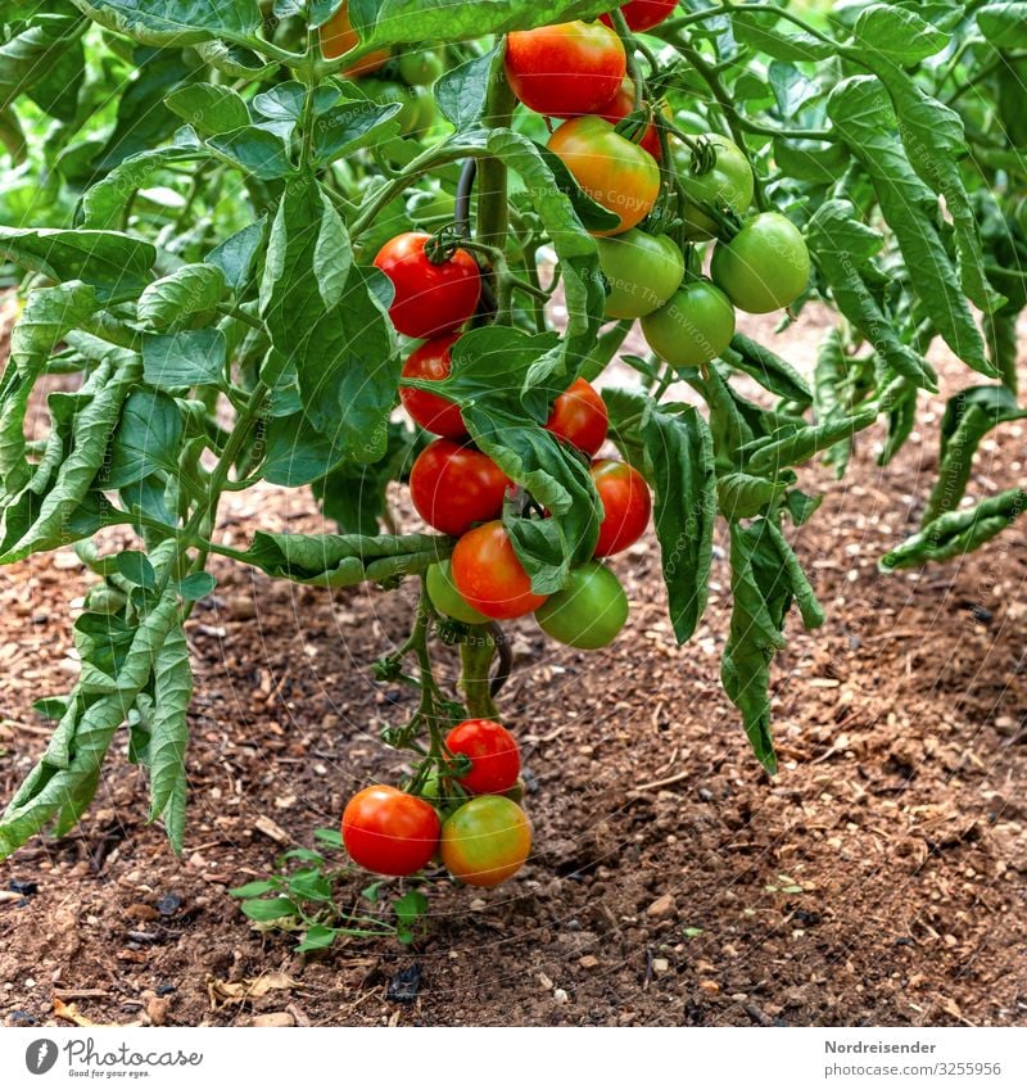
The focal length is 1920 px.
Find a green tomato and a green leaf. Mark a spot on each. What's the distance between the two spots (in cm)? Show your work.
Green tomato: at (714, 185), depth ≈ 99.0 cm
Green leaf: at (906, 212), depth ≈ 103.4 cm
Difference across the image ≈ 10.8 cm
Depth difference = 103.4 - 99.0 = 4.4 cm
Straight-line distance = √(difference across the image² + depth difference²) = √(10.8² + 4.4²) = 11.7 cm
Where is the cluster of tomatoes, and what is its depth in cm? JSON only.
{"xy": [483, 483], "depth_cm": 99.1}
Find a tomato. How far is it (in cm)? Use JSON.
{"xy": [565, 67], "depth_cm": 90.8}
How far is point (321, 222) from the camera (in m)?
0.862
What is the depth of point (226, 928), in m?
1.151
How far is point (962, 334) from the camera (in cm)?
101.8
